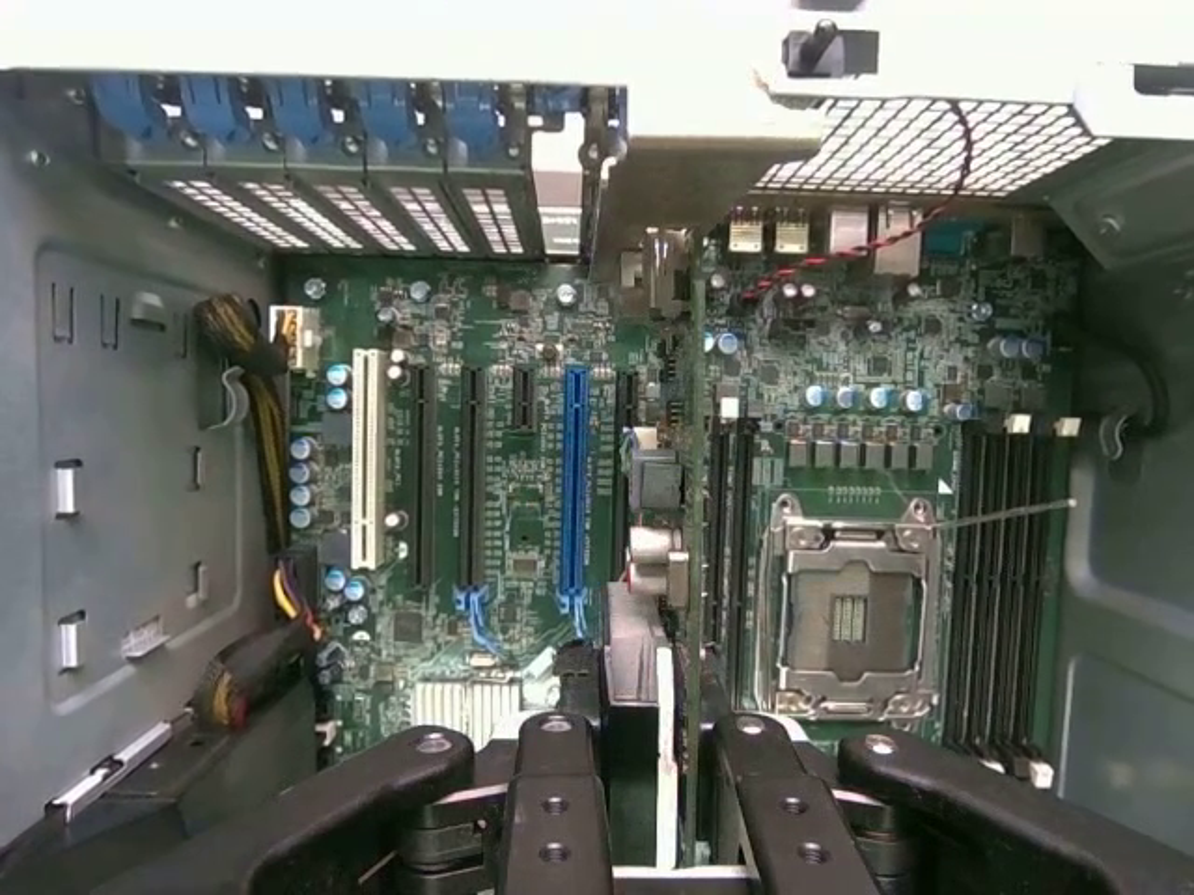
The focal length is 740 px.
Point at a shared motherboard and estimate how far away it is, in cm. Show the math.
Location: (495, 418)
Edges: (291, 497), (1056, 490)
Apparent size = √((1056 - 291)² + (497 - 490)²) = 765 px
Actual size ≈ 31.1 cm
Depth = focal length × actual size / apparent size = 740 × 31.1 / 765 = 30.1 cm
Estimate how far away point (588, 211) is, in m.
0.23
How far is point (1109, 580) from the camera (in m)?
0.29
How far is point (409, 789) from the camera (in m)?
0.10
